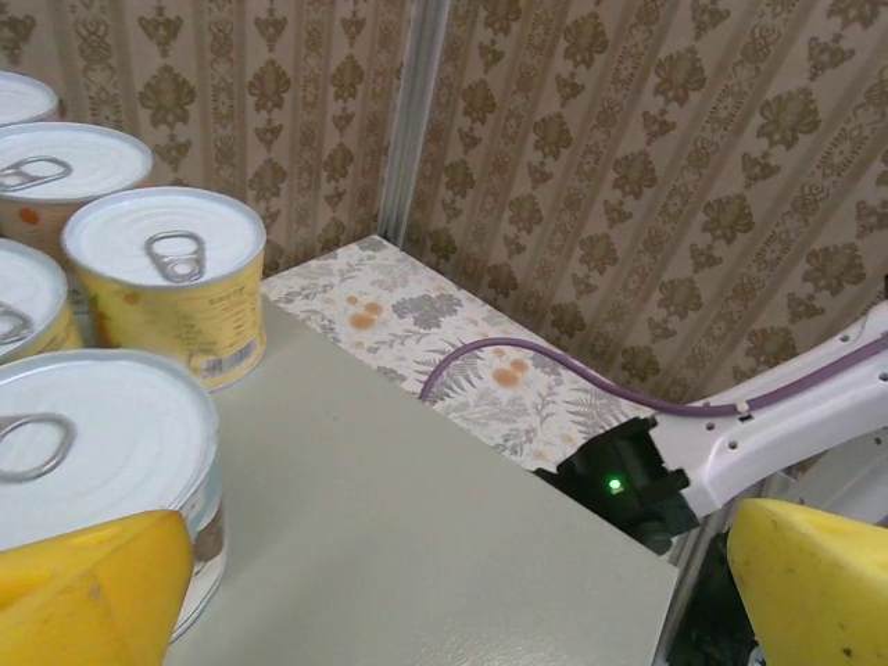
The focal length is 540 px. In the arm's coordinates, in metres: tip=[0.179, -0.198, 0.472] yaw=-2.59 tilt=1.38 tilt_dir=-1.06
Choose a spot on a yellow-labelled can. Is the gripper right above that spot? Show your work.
Yellow-labelled can: at (168, 257)
Spot straight below the gripper: (411, 655)
Gap right in the image ≈ -0.106 m
Gap up in the image ≈ 0.133 m
Image right, in the arm's axes = (cos(yaw), sin(yaw)) = (cos(-2.59), sin(-2.59)) = (-0.852, -0.524)
Image up, in the arm's axes = (-sin(yaw), cos(yaw)) = (0.524, -0.852)
Move = gap right × image right + gap up × image up = -0.106 × (-0.852, -0.524) + 0.133 × (0.524, -0.852) = (0.160, -0.058) m
Target = tip + move = (0.179, -0.198) + (0.160, -0.058) = (0.339, -0.256) m
Distance to move = √(0.160² + (-0.058)²) = 0.170 m
Lined up (within 0.02 m)? 0.170 ≥ 0.02, so no
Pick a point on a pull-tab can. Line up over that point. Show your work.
Pull-tab can: at (60, 167)
Spot straight below the gripper: (411, 655)
Gap right in the image ≈ -0.175 m
Gap up in the image ≈ 0.187 m
Image right, in the arm's axes = (cos(yaw), sin(yaw)) = (cos(-2.59), sin(-2.59)) = (-0.852, -0.524)
Image up, in the arm's axes = (-sin(yaw), cos(yaw)) = (0.524, -0.852)
Move = gap right × image right + gap up × image up = -0.175 × (-0.852, -0.524) + 0.187 × (0.524, -0.852) = (0.247, -0.068) m
Target = tip + move = (0.179, -0.198) + (0.247, -0.068) = (0.426, -0.266) m
Distance to move = √(0.247² + (-0.068)²) = 0.256 m
Already lined up (within 0.02 m)? 0.256 ≥ 0.02, so no
